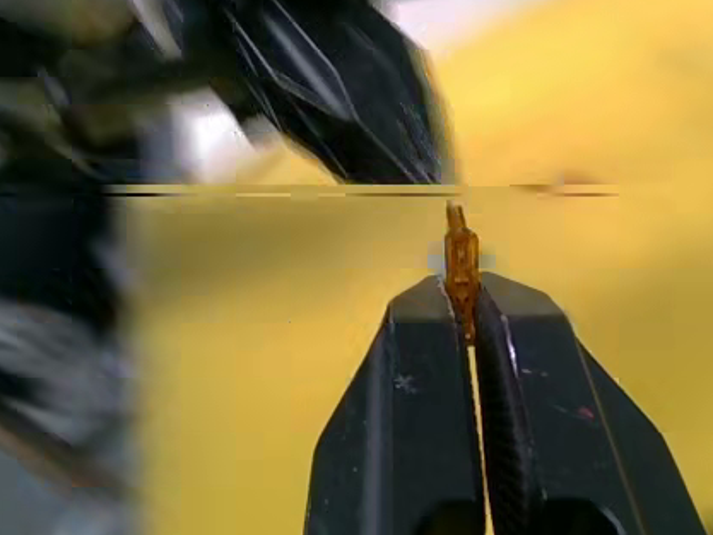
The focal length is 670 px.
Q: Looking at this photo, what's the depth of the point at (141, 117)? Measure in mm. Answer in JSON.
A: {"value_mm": 167}
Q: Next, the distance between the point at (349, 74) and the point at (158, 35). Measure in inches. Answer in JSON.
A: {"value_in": 2.2}
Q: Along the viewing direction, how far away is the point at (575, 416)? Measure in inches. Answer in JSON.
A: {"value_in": 2.5}
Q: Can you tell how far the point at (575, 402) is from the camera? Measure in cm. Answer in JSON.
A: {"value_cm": 6.5}
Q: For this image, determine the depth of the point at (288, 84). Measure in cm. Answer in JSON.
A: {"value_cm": 13.9}
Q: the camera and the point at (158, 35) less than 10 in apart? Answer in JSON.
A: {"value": true}
